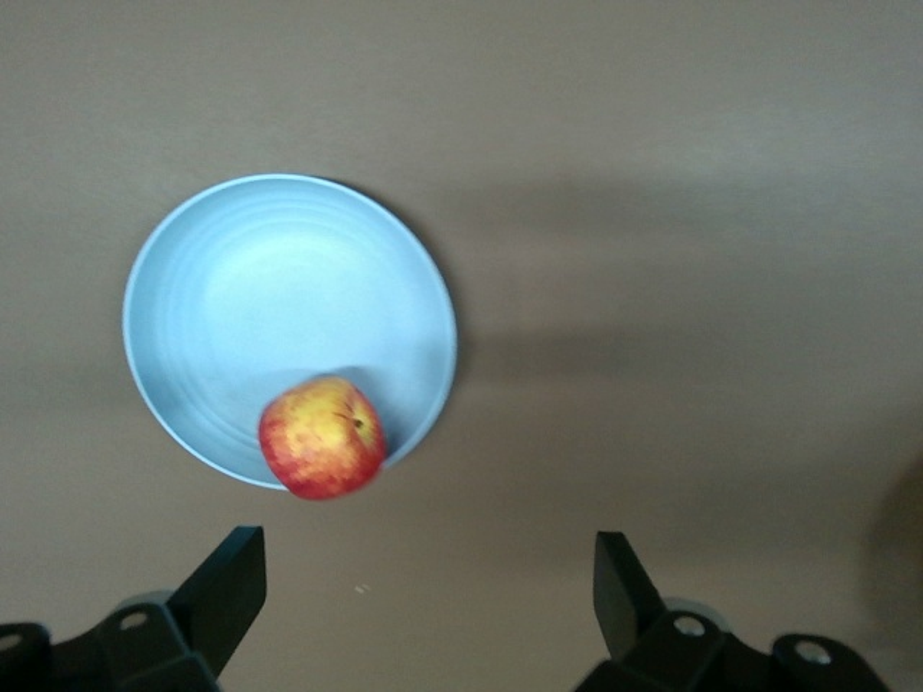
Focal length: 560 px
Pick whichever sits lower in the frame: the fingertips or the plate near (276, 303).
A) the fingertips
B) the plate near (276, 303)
A
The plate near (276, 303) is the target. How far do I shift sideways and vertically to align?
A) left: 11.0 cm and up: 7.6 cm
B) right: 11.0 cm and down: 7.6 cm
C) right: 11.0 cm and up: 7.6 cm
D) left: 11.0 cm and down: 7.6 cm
A
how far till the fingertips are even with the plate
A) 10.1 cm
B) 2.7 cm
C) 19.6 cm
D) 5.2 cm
C
